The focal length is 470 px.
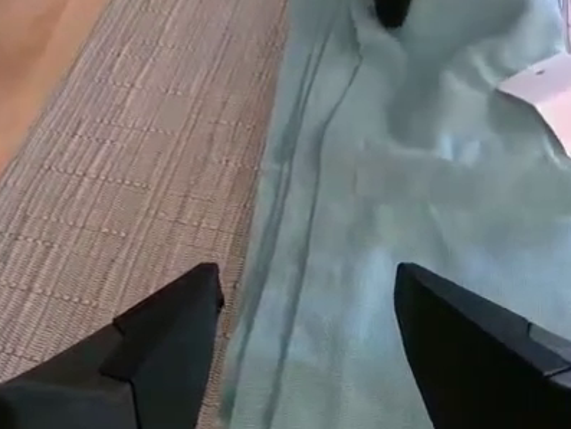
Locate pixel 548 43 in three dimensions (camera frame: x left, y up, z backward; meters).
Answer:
(-0.119, 0.077, -0.211)

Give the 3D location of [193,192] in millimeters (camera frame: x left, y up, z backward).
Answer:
(41, 10, -205)

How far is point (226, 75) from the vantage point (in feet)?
0.78

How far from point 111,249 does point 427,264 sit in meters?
0.13

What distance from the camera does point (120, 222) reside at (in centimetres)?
20.0

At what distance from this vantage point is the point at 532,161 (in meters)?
0.20

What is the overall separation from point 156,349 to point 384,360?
0.12 m

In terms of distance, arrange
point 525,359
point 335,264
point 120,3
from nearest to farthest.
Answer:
point 525,359, point 335,264, point 120,3

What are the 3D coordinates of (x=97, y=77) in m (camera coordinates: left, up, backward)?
(0.098, 0.071, -0.240)

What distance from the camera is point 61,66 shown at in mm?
244

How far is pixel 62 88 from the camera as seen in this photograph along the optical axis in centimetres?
23.7

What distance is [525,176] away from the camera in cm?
19.9

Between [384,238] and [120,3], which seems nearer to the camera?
[384,238]

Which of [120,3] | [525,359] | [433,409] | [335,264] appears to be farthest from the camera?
[120,3]

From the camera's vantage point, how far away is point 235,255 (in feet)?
0.63

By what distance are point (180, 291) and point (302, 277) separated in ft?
0.33

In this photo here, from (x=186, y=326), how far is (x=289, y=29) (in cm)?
20.2

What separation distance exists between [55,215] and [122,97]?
0.226ft

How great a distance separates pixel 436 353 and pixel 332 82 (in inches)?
6.48

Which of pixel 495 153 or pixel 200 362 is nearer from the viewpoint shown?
pixel 200 362

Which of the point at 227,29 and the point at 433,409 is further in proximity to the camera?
the point at 227,29

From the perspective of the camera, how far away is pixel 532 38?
211 mm

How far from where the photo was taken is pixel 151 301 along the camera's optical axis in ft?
0.27
